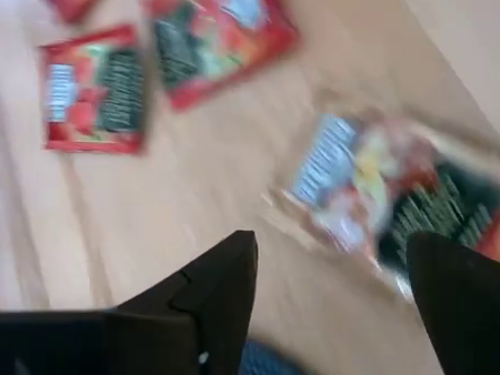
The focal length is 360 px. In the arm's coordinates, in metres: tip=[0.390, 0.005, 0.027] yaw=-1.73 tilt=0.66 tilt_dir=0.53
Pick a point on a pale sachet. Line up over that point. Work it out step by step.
Pale sachet: pixel (385, 202)
Where the gripper would land: (357, 236)
Error right in the image ≈ 0.010 m
Error up in the image ≈ 0.012 m
Image right, in the arm's axes = (cos(yaw), sin(yaw)) = (cos(-1.73), sin(-1.73)) = (-0.159, -0.987)
Image up, in the arm's axes = (-sin(yaw), cos(yaw)) = (0.987, -0.159)
Move = error right × image right + error up × image up = 0.010 × (-0.159, -0.987) + 0.012 × (0.987, -0.159) = (0.010, -0.012) m
Goal = tip + move = (0.390, 0.005) + (0.010, -0.012) = (0.400, -0.007) m
Distance to move = √(0.010² + (-0.012)²) = 0.016 m
Lined up before the move (within 0.02 m)? 0.016 < 0.02, so yes
